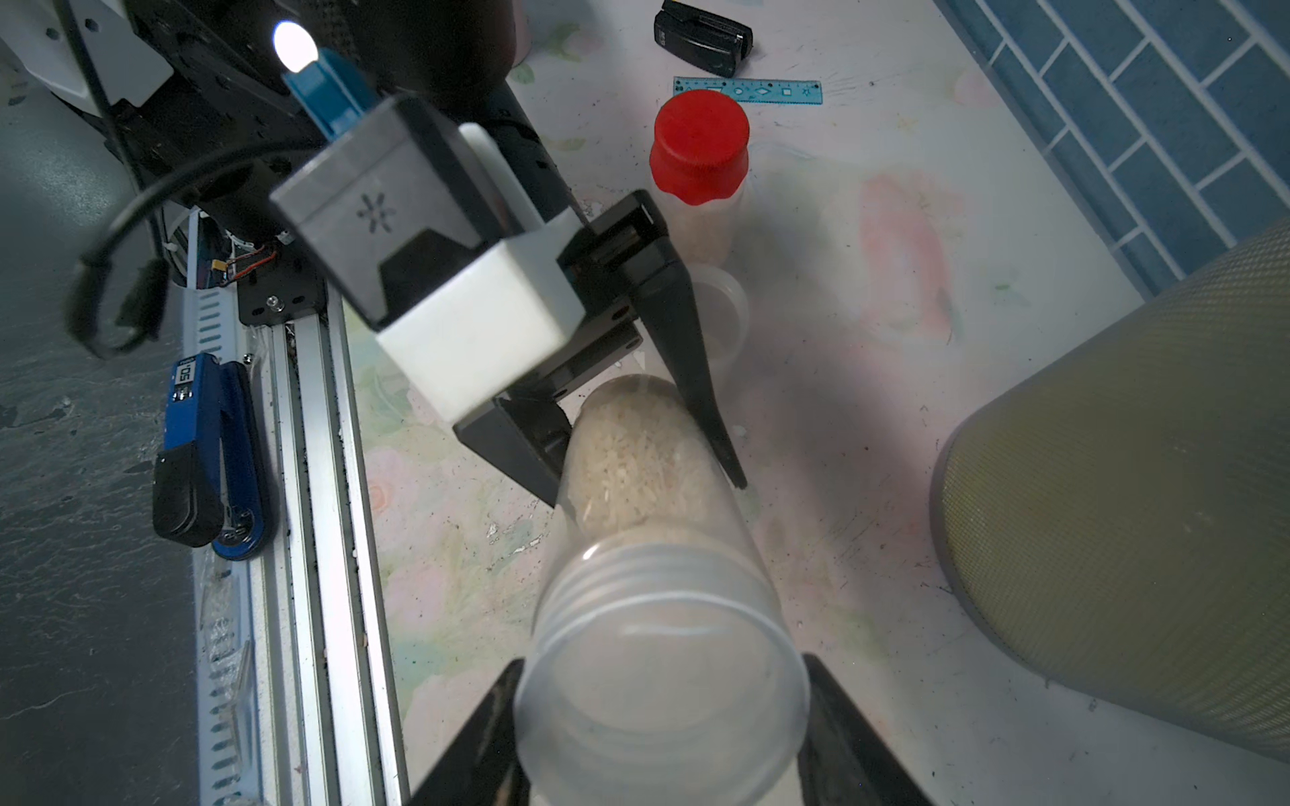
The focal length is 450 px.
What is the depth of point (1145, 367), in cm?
20.5
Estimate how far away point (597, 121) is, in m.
0.48
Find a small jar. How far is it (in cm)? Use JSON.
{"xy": [701, 124], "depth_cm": 31.3}
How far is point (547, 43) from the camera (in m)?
0.52
